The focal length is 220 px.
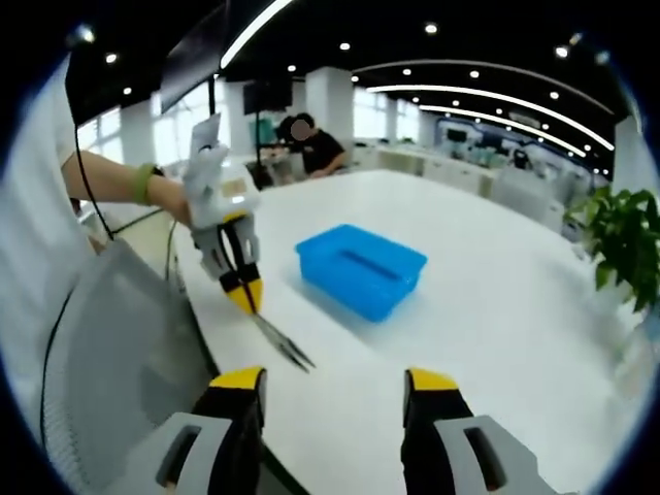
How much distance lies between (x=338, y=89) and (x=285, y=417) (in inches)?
160.01

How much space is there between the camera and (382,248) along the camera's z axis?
1.138 feet

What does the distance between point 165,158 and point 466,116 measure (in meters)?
6.566

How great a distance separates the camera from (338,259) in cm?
38.5

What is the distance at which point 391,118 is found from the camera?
4.523 meters

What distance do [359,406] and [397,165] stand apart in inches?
134.45

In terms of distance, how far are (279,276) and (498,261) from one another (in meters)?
0.466

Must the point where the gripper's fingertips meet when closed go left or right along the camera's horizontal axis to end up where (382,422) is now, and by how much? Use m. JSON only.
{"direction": "right", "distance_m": 0.043}

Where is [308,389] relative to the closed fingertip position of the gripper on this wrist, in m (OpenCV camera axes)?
(-0.028, 0.067, 0.071)

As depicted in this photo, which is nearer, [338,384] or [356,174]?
[338,384]

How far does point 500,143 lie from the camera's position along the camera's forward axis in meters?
3.120

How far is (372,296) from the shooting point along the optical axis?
25.0 centimetres

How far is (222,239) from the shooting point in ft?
0.771

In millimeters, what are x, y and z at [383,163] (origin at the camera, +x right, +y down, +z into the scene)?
(724, -1441, 2847)

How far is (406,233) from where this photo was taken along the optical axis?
48.4cm

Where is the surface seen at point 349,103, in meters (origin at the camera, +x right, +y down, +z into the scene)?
(0.288, -2.822, 3.088)

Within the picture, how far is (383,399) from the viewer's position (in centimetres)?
18.5

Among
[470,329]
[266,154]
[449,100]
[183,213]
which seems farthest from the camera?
[449,100]

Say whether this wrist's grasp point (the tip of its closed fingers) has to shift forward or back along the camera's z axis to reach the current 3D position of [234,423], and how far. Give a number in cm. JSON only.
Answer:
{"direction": "back", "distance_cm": 7.1}

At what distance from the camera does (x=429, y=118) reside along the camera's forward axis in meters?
4.642

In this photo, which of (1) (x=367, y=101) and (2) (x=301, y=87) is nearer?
(2) (x=301, y=87)

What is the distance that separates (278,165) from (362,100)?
137.87 inches

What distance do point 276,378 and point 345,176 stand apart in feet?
3.170

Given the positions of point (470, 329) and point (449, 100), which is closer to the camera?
point (470, 329)

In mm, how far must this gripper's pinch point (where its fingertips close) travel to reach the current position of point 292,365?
117

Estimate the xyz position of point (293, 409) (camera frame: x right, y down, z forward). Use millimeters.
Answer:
(-38, 142, 176)

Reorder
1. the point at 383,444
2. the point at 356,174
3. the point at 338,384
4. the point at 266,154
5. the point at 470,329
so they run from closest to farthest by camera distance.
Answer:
the point at 383,444 < the point at 338,384 < the point at 470,329 < the point at 356,174 < the point at 266,154
